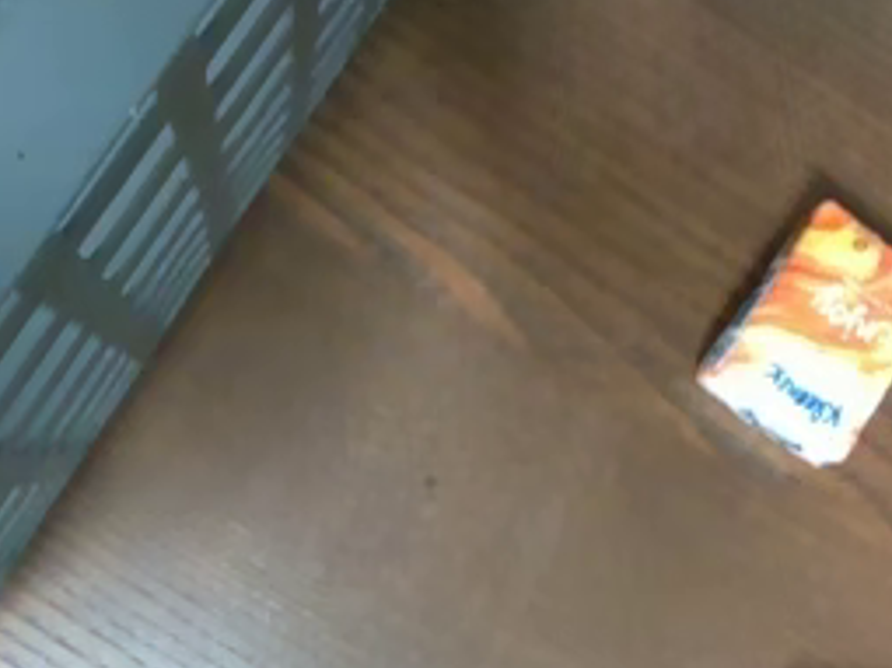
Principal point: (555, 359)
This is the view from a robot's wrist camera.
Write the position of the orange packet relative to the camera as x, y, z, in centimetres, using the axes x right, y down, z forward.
(8.1, -0.2, 36.9)
